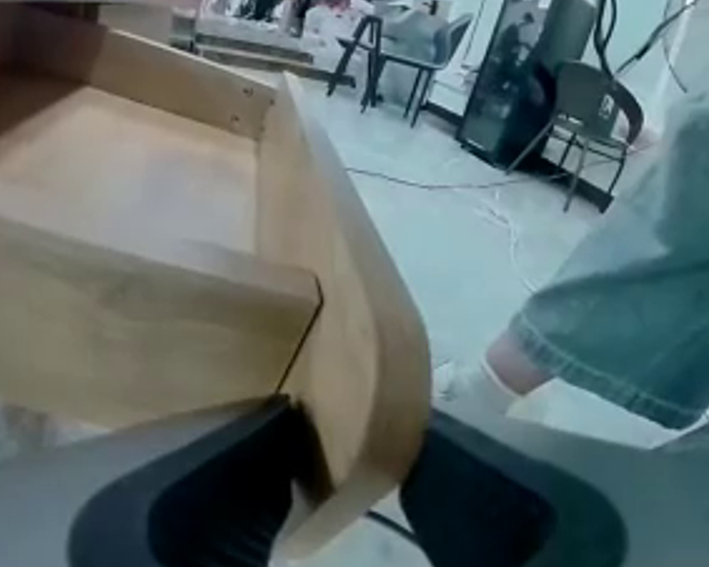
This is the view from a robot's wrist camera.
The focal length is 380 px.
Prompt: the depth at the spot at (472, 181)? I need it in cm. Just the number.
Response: 171.0

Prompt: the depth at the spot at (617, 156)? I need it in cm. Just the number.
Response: 201.2

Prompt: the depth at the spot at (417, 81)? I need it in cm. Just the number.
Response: 244.8

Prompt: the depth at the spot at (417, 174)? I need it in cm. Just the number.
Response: 155.9

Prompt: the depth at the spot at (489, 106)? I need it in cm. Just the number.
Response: 202.6

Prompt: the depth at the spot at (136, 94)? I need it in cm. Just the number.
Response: 27.6

